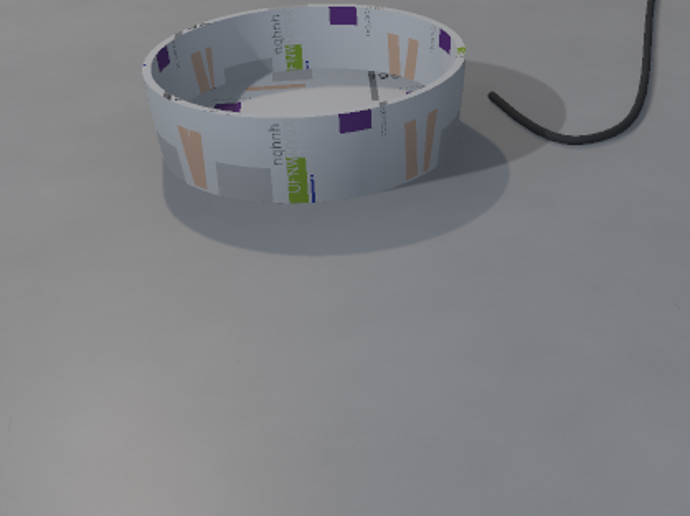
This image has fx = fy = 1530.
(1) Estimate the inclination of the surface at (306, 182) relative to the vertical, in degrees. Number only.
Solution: 8
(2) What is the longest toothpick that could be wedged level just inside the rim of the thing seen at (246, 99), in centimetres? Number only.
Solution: 9.9
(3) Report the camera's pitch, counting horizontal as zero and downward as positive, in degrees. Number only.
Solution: 28
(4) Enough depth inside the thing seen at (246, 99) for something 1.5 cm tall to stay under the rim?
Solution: Yep
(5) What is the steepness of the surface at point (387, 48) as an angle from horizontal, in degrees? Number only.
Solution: 83
